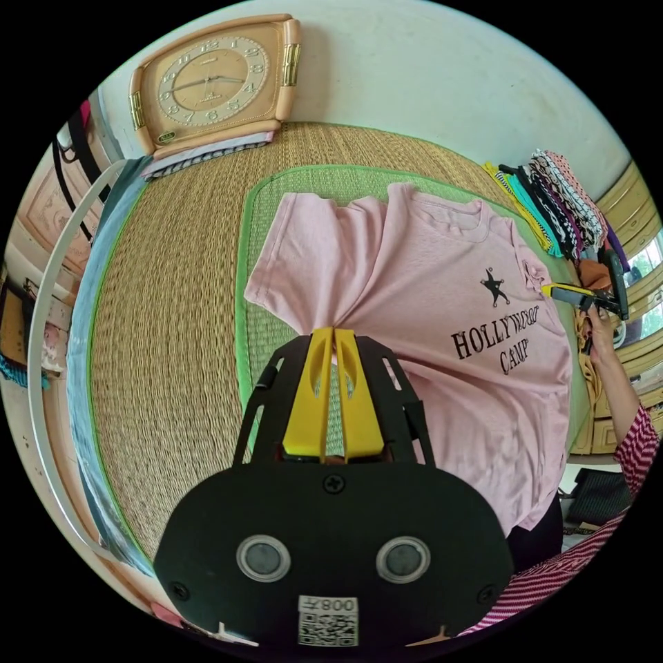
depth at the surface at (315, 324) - 195 mm
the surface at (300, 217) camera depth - 218 mm
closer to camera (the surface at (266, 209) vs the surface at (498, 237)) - The surface at (266, 209)
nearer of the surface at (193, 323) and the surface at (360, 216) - The surface at (193, 323)
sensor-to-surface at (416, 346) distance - 206 mm
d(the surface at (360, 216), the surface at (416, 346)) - 179 mm
